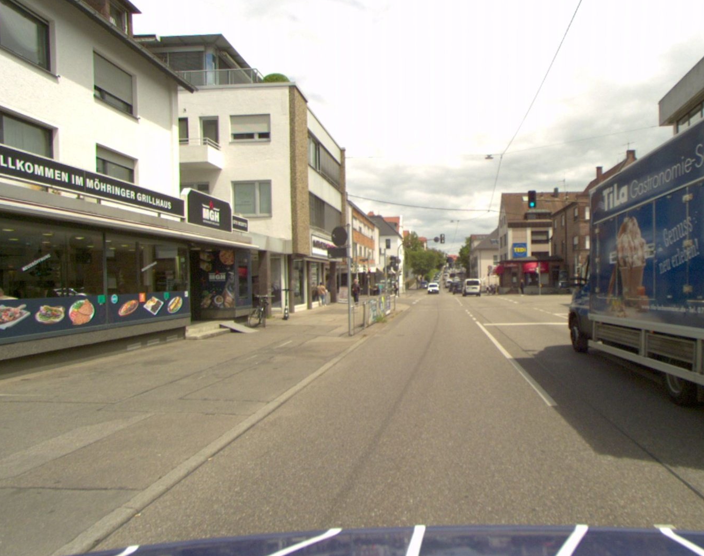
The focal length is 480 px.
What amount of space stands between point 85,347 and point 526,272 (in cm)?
5047

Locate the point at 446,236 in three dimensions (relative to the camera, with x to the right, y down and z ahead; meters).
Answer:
(10.36, -4.38, 50.18)

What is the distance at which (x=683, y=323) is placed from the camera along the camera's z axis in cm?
483

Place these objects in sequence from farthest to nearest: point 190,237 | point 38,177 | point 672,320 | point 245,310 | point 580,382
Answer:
point 245,310 > point 190,237 > point 38,177 > point 580,382 > point 672,320

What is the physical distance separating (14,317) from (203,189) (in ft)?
73.0

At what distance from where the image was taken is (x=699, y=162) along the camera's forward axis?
4543mm

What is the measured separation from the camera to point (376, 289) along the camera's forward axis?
2056 inches

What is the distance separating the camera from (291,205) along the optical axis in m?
23.3

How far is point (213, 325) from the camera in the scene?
16.3 m

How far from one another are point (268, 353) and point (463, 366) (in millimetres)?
4822

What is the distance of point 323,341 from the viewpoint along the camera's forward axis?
46.1ft

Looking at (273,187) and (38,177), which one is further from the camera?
(273,187)

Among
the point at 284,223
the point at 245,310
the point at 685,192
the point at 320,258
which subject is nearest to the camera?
the point at 685,192

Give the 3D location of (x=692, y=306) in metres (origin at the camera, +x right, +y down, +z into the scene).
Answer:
(3.67, 0.31, 4.67)

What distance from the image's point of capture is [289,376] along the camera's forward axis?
880 cm

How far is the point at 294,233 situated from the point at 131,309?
488 inches

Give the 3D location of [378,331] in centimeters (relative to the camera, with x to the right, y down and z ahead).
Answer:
(101, 183, 1647)

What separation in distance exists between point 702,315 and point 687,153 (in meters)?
1.79

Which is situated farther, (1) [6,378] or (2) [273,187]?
(2) [273,187]

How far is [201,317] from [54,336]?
7343 millimetres

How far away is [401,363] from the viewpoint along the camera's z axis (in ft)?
32.6

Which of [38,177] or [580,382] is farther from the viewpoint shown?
[38,177]

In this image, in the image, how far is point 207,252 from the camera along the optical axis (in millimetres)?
16528
